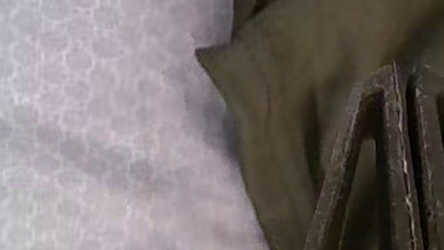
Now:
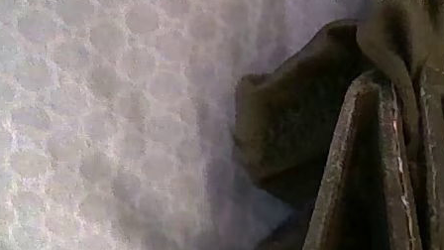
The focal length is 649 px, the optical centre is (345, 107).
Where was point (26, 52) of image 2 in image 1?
[175, 28]
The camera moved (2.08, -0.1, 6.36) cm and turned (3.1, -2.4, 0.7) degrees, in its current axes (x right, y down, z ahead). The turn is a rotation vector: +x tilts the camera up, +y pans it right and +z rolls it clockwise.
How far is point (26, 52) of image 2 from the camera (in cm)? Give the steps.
Same point in image 1: (175, 28)
Lens distortion: small
With the camera's turn undone = (175, 28) rotated by (-3.1, 2.4, -0.7) degrees = (204, 66)
Shift in x = 204 − 26 = 178 px
Pixels from centre = 204 − 345 = -141 px
Depth = (focal length × move right − pixels from centre × move ahead) / shift = (649 × 2.08 − (-141) × 6.36) / 178 = (1349.92 − (-896.76)) / 178 = 2246.68 / 178 = 12.6 cm
